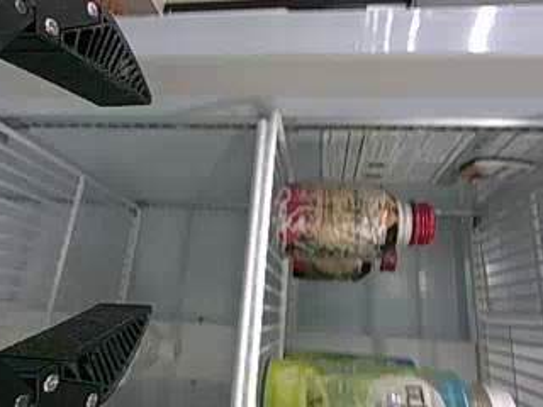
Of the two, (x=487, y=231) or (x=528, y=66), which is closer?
(x=528, y=66)

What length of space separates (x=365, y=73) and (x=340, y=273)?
9.83 inches

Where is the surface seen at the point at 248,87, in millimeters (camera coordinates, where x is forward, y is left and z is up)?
(293, 18, 92)

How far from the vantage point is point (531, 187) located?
40.6 cm

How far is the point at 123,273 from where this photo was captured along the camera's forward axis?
2.051 ft

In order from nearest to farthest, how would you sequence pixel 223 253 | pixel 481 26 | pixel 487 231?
1. pixel 481 26
2. pixel 487 231
3. pixel 223 253

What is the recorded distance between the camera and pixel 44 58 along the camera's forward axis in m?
0.126

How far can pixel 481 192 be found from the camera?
18.21 inches

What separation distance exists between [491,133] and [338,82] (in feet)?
0.513

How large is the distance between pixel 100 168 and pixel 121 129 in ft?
0.457

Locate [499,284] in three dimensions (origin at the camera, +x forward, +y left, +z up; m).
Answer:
(0.493, -0.314, -0.111)

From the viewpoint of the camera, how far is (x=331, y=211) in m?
0.286

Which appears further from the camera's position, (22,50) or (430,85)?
(430,85)

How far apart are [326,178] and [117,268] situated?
390mm

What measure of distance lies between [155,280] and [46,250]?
0.593 ft

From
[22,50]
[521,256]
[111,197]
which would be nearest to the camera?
[22,50]

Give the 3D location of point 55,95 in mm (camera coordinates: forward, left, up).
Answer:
(330, 191, 95)

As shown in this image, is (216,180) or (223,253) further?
(223,253)

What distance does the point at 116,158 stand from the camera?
1.480ft

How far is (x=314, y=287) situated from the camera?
59.7cm

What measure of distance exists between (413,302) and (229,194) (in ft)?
1.095

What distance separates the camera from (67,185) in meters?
0.494

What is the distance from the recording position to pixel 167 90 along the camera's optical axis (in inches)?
12.05
